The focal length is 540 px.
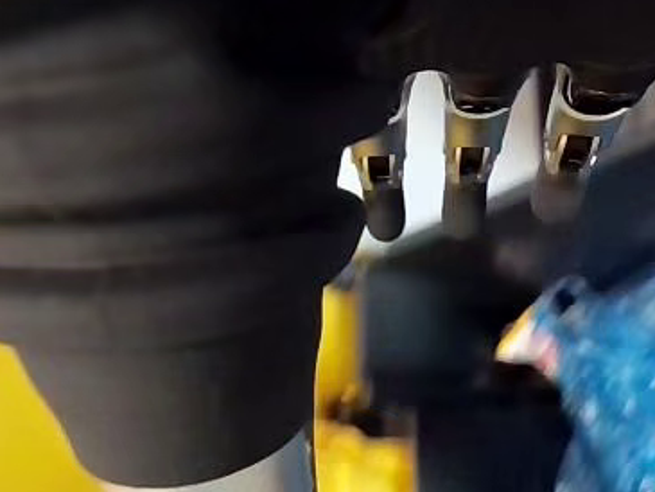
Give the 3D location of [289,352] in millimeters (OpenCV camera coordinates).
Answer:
(-4, 12, 61)

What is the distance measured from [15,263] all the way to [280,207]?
0.086 ft

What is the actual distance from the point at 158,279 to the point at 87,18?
2.1 centimetres

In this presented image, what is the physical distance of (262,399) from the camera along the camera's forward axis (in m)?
0.060

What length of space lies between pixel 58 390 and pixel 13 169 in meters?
0.023

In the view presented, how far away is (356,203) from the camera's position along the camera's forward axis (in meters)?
0.067

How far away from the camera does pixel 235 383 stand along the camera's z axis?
0.058m

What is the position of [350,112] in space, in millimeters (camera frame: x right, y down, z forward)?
(3, -14, 60)

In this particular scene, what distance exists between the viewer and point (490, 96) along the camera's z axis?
0.125 m

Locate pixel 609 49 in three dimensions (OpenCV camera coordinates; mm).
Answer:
(36, -25, 72)

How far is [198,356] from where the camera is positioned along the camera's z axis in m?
0.056

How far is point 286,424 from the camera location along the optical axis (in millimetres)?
62

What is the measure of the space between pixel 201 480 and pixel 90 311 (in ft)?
0.073

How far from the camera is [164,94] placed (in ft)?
0.156

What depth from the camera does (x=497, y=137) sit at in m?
0.154

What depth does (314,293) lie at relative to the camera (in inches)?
2.42

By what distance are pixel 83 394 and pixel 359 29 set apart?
0.046 m

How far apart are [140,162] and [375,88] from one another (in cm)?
2.6
